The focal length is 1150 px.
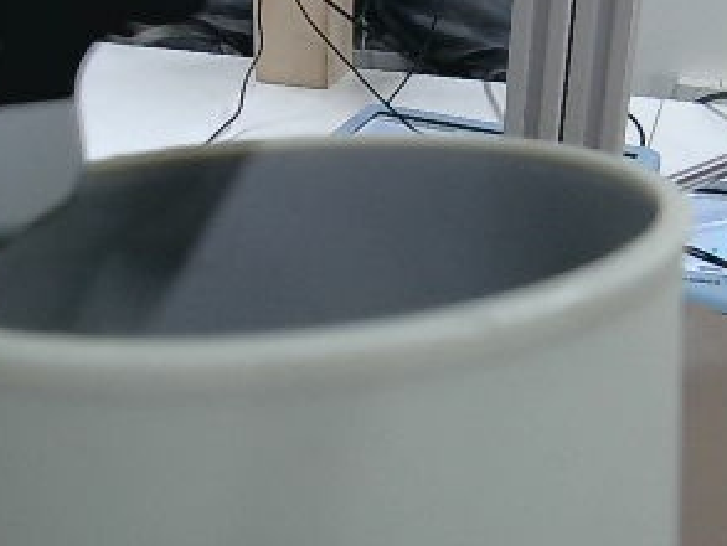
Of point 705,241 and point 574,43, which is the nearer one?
point 574,43

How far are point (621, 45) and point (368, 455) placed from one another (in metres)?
0.535

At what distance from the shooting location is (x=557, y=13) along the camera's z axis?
59.1 centimetres

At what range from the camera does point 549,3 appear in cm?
59.0

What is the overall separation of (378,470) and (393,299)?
6.5 cm

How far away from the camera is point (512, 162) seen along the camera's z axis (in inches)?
5.54

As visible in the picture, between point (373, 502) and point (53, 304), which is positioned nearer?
point (373, 502)

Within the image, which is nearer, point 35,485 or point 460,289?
point 35,485

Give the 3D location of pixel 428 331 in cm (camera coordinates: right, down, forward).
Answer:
(0.5, 0.5, 9.1)

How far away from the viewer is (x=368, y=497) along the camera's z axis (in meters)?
0.092

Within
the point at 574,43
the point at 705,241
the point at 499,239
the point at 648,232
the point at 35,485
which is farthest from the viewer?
the point at 705,241

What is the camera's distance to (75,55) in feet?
0.364

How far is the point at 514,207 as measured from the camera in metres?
0.141

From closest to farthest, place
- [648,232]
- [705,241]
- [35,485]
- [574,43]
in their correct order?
1. [35,485]
2. [648,232]
3. [574,43]
4. [705,241]

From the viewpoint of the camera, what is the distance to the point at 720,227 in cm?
96.7

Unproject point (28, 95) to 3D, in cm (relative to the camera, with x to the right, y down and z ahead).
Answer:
(-3.3, -1.8, 11.0)

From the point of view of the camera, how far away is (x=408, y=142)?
0.148 m

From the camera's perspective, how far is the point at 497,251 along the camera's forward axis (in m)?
0.144

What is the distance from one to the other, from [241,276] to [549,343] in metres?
0.075

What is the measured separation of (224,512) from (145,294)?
73 mm

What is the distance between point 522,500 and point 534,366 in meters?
0.012

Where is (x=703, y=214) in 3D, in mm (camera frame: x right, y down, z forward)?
(281, -50, 986)
